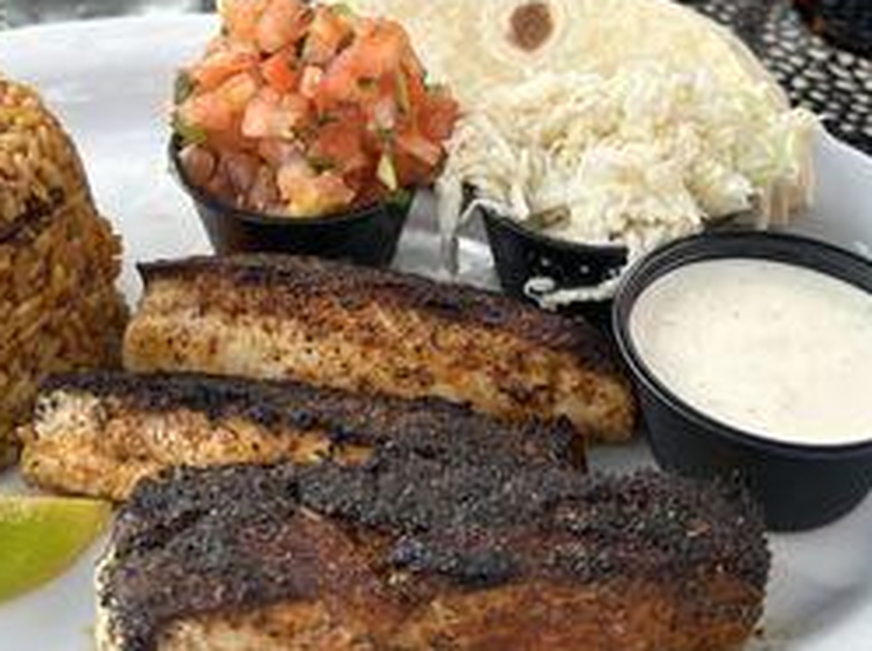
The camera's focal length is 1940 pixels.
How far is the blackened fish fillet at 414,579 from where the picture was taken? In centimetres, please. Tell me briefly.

Close to 40.5 centimetres.

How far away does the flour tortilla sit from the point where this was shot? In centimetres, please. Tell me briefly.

I'd estimate 59.1 centimetres.

